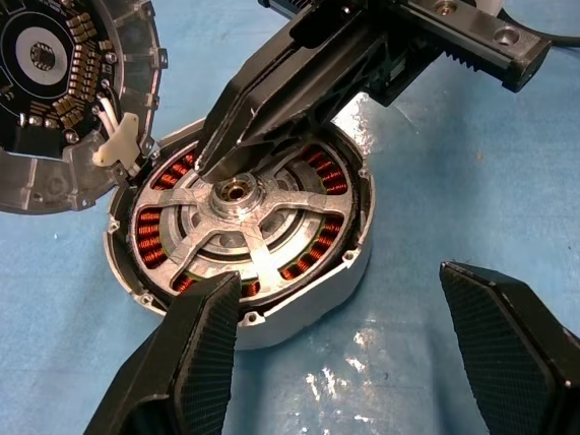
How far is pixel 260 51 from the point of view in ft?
0.41

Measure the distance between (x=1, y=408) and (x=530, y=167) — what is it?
0.23 metres

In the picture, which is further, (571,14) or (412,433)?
(571,14)

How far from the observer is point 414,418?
12.6 centimetres

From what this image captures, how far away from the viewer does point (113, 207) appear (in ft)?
0.47

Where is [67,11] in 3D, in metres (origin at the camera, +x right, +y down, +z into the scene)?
(-0.067, -0.062, 0.123)

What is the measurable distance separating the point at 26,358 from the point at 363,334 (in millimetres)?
126

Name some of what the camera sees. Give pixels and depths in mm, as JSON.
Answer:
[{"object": "motor housing", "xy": [313, 300], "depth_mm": 120}, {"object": "lid", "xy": [48, 91], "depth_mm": 122}, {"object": "spoked rotor", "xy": [244, 225], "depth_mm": 131}]

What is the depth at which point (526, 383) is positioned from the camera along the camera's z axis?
0.07 meters

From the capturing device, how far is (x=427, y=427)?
0.409 feet

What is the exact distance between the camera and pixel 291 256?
0.13 metres

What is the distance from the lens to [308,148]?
14.9 centimetres

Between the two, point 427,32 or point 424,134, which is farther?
point 424,134

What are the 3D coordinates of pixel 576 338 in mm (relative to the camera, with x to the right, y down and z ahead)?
(50, 21, 67)

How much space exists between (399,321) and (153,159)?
11.2cm

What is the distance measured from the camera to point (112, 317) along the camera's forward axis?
15.6 cm

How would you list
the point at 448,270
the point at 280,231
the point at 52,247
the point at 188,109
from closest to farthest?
the point at 448,270
the point at 280,231
the point at 52,247
the point at 188,109

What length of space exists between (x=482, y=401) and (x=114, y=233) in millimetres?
121
